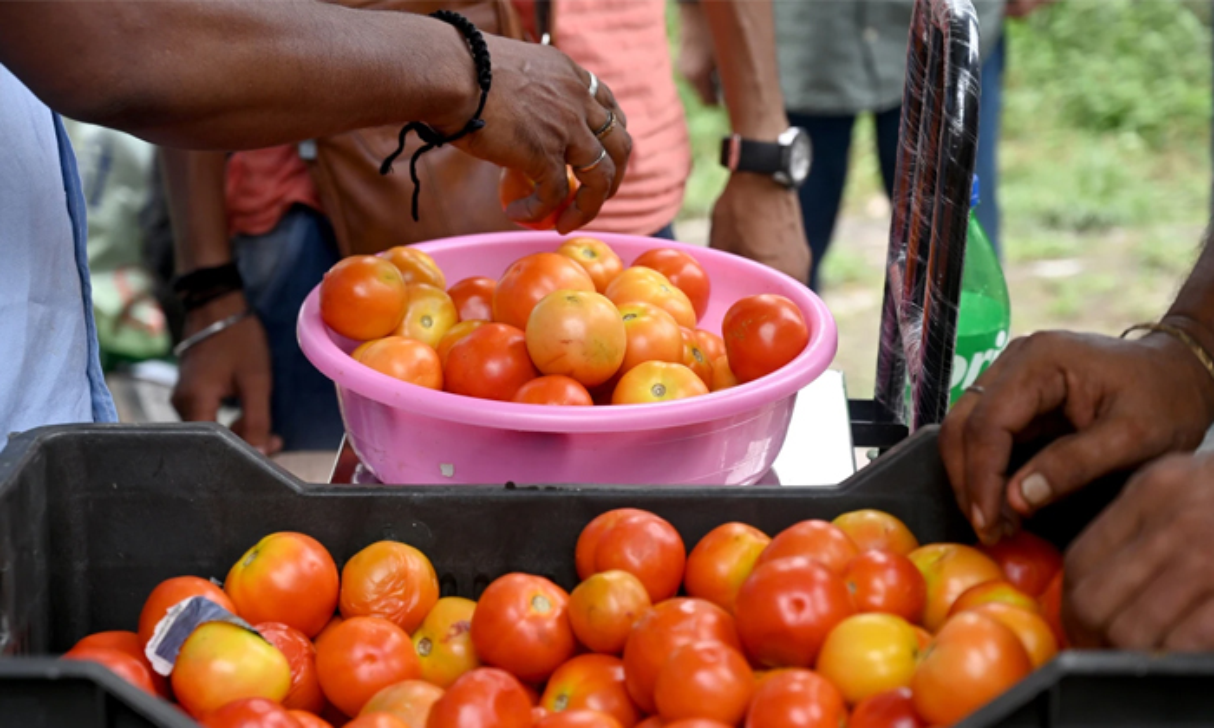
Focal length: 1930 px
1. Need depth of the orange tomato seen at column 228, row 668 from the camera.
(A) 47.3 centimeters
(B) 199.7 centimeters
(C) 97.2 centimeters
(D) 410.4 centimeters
C
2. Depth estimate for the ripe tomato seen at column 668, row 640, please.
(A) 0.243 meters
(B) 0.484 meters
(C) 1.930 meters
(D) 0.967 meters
D
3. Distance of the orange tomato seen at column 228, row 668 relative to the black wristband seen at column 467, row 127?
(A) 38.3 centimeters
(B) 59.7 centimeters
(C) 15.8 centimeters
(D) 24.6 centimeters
A
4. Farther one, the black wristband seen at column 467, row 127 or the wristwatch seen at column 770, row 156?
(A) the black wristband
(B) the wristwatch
B
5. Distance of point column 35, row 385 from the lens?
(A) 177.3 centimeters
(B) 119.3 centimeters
B
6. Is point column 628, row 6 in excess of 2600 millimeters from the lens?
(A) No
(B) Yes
A
